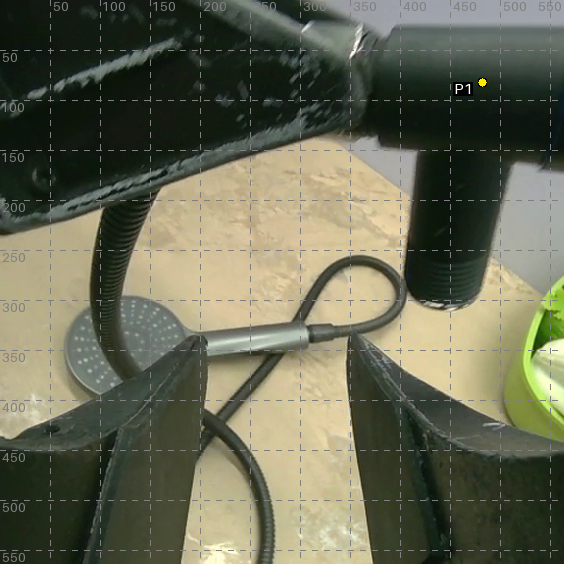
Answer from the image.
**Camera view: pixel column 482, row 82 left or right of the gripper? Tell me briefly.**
I'd say right.

